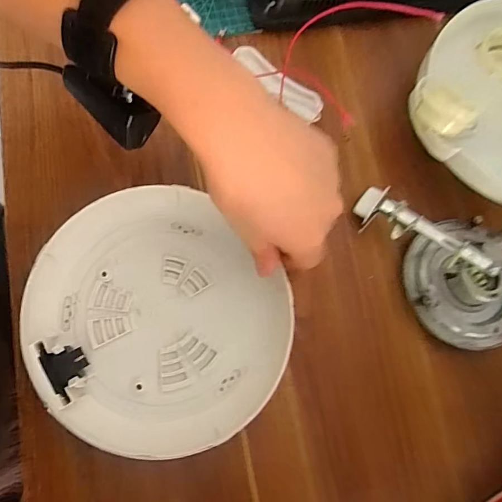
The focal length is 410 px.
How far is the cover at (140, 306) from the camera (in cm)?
32.6
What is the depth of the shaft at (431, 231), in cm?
34.2
